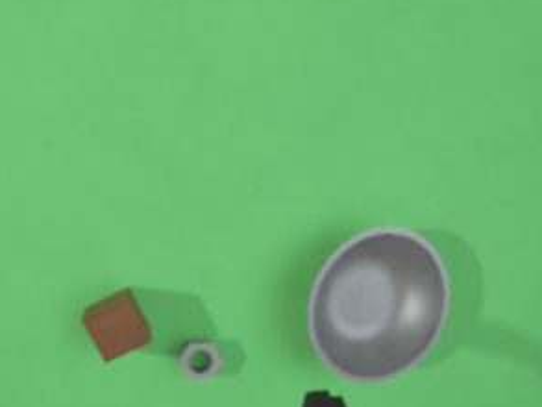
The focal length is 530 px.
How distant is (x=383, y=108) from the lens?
28.0 cm

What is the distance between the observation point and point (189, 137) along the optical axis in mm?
256

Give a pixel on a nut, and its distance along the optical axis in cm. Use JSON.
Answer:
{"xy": [198, 370], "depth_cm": 25.7}

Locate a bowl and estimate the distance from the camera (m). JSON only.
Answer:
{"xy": [378, 304], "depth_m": 0.281}

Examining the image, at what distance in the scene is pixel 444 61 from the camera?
0.289 metres

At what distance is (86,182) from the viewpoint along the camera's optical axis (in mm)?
245

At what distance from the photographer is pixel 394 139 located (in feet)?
0.928

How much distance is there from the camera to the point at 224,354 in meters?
0.266

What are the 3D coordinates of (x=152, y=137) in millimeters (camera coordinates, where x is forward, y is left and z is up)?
(251, 57, 32)

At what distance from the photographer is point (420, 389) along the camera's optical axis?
11.65 inches

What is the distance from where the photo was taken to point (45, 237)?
24.1 centimetres

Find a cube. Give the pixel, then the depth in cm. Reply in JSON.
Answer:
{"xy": [117, 324], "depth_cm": 22.8}

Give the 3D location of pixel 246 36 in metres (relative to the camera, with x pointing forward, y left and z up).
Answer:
(0.261, 0.010, 0.085)
